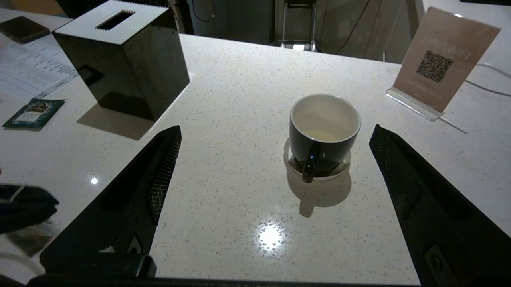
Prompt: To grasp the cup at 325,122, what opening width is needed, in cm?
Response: Looks like 10 cm.

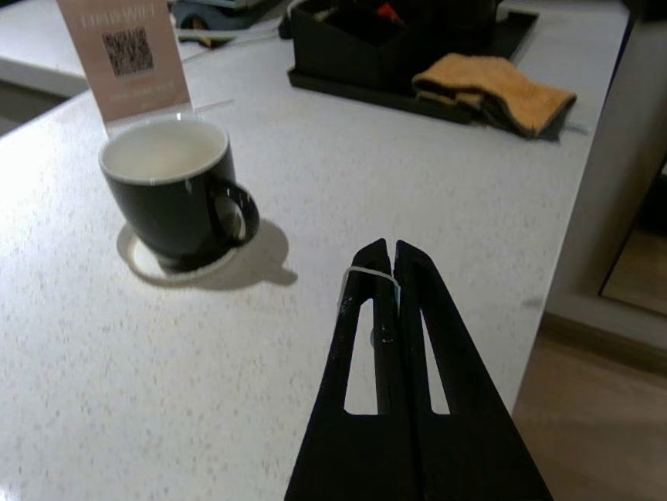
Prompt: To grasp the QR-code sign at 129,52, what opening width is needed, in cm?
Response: Looks like 4 cm.

